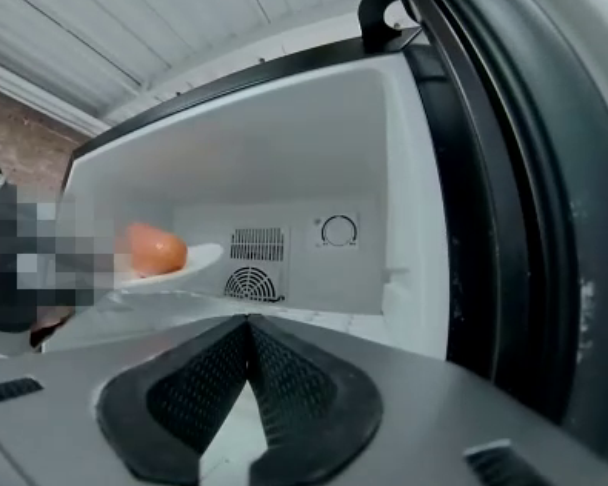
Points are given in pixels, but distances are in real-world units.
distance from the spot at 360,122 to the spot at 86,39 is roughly 2.42 m
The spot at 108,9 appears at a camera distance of 0.73 m.
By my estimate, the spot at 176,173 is 0.22 m from the camera.
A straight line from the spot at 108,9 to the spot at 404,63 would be 2.15 m long.
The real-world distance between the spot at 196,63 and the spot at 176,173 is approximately 1.83 m.
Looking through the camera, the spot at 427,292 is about 0.09 m away.
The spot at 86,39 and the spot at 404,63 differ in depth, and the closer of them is the spot at 404,63.
